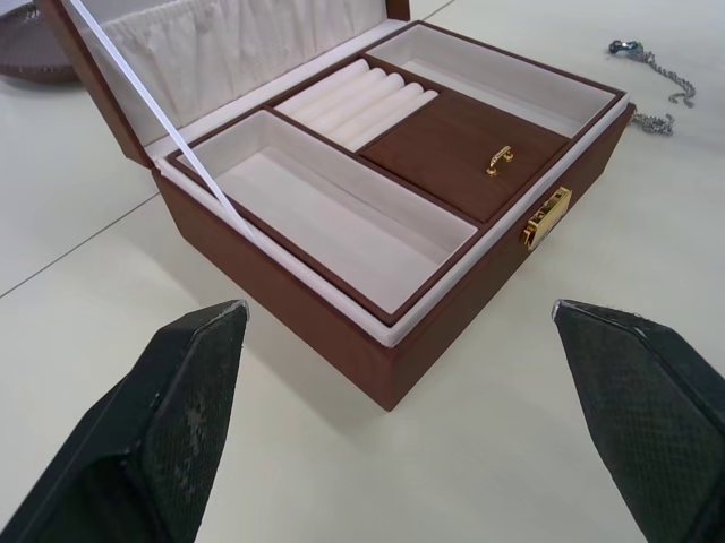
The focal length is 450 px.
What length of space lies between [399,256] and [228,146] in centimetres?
11.6

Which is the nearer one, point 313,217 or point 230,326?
point 230,326

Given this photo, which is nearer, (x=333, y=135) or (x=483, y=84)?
(x=333, y=135)

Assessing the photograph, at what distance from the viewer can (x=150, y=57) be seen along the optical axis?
232 millimetres

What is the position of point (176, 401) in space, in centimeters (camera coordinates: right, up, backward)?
(-2.6, -1.9, -6.2)

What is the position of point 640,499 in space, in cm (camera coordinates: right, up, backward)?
(4.4, -3.7, -7.1)

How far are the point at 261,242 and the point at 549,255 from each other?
0.167 meters

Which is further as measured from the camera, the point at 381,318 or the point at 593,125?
the point at 593,125

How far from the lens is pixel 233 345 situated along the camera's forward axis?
0.292 ft

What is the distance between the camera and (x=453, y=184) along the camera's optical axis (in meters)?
0.209

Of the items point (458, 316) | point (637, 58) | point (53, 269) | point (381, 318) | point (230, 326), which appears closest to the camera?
point (230, 326)

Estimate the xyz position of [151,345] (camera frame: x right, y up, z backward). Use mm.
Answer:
(-33, -12, -70)

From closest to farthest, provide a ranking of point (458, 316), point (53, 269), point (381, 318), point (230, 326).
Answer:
point (230, 326) → point (381, 318) → point (458, 316) → point (53, 269)

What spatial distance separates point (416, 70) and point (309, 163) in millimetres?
137

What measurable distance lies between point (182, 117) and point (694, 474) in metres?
0.271

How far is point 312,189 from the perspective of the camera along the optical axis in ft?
0.805

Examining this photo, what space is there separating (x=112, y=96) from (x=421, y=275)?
0.566 feet

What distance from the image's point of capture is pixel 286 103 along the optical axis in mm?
261

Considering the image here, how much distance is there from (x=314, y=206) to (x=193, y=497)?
0.601ft

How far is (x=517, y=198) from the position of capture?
0.664 feet

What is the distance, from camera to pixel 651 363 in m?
0.068

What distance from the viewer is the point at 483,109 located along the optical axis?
24.8 centimetres

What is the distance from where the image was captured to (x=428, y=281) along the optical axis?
0.585 feet
